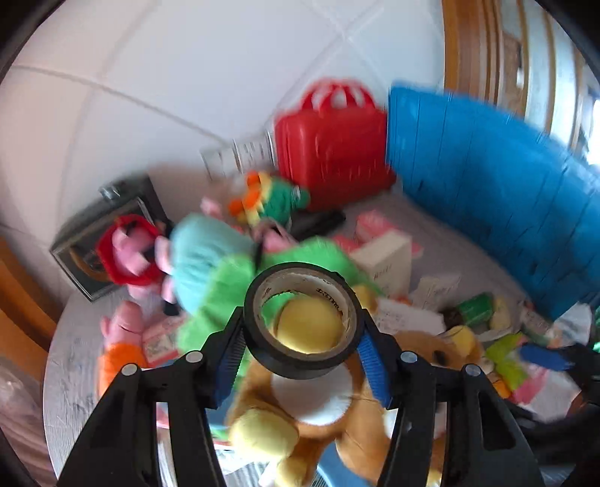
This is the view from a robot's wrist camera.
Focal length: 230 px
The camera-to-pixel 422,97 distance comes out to 304 millimetres.
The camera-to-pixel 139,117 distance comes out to 321 millimetres.
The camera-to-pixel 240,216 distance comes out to 470 millimetres.
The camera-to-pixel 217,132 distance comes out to 435 millimetres.
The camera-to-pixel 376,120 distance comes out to 411 millimetres.
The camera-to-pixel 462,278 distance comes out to 360 millimetres.
